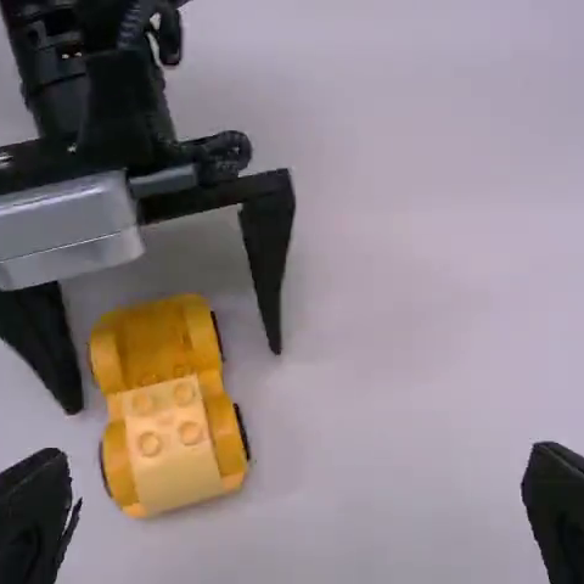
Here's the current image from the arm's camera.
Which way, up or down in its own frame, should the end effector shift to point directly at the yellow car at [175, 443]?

Down.

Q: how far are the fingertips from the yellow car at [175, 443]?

10.9 cm.

